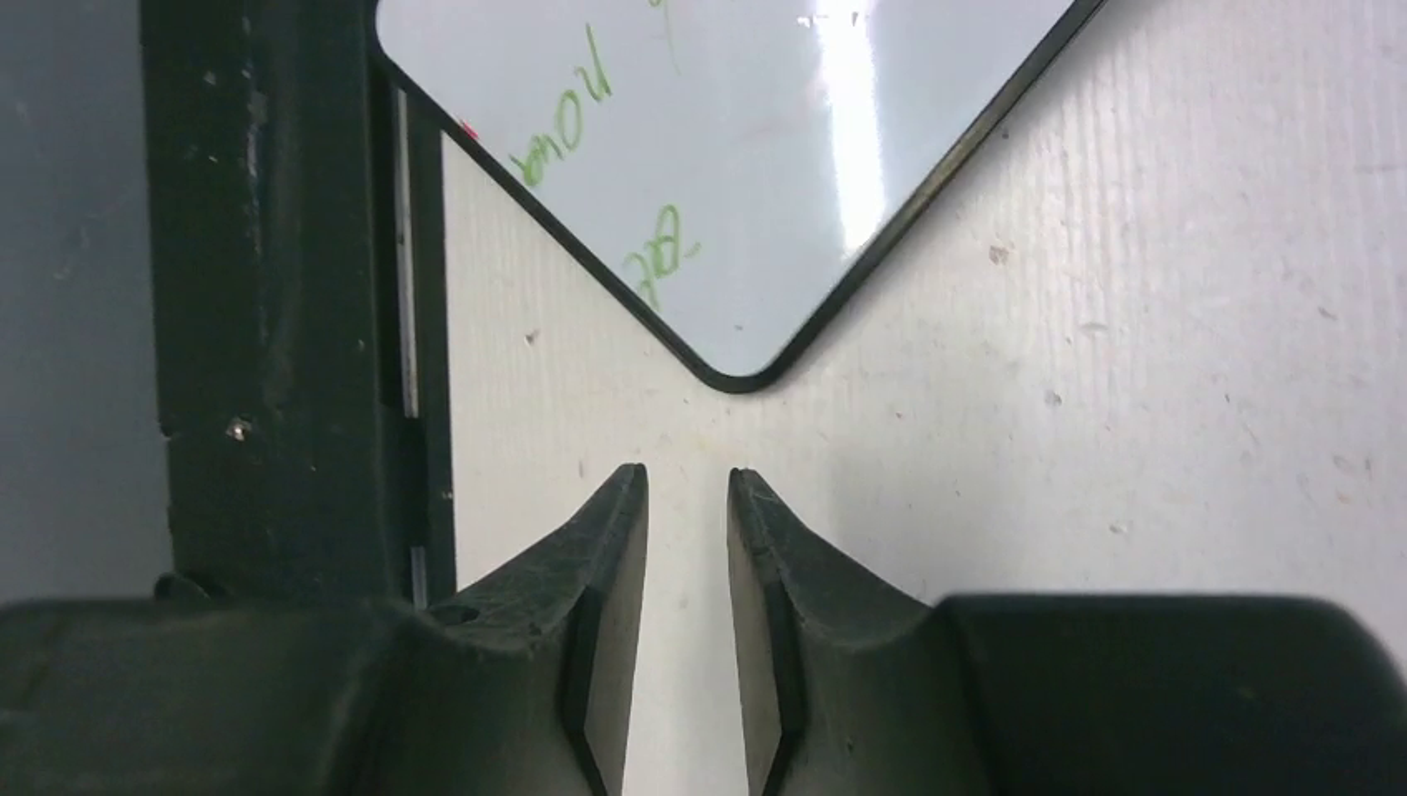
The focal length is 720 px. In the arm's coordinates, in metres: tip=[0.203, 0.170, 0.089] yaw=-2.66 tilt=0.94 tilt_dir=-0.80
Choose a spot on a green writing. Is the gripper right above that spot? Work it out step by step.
Green writing: pixel (545, 148)
Going straight down, the gripper lands at: (783, 457)
Offset right in the image: about -0.086 m
Offset up in the image: about 0.108 m
Image right, in the arm's axes = (cos(yaw), sin(yaw)) = (cos(-2.66), sin(-2.66)) = (-0.886, -0.463)
Image up, in the arm's axes = (-sin(yaw), cos(yaw)) = (0.463, -0.886)
Move = offset right * image right + offset up * image up = -0.086 * (-0.886, -0.463) + 0.108 * (0.463, -0.886) = (0.126, -0.056) m
Goal = tip + move = (0.203, 0.170) + (0.126, -0.056) = (0.329, 0.114) m
Distance to move = sqrt(0.126^2 + (-0.056)^2) = 0.138 m
Lined up (within 0.02 m)? 0.138 >= 0.02, so no
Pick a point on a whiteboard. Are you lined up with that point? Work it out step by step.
Whiteboard: pixel (725, 140)
Going straight down, the gripper lands at: (783, 457)
Offset right in the image: about -0.017 m
Offset up in the image: about 0.101 m
Image right, in the arm's axes = (cos(yaw), sin(yaw)) = (cos(-2.66), sin(-2.66)) = (-0.886, -0.463)
Image up, in the arm's axes = (-sin(yaw), cos(yaw)) = (0.463, -0.886)
Move = offset right * image right + offset up * image up = -0.017 * (-0.886, -0.463) + 0.101 * (0.463, -0.886) = (0.062, -0.082) m
Goal = tip + move = (0.203, 0.170) + (0.062, -0.082) = (0.265, 0.088) m
Distance to move = sqrt(0.062^2 + (-0.082)^2) = 0.103 m
Lined up (within 0.02 m)? 0.103 >= 0.02, so no
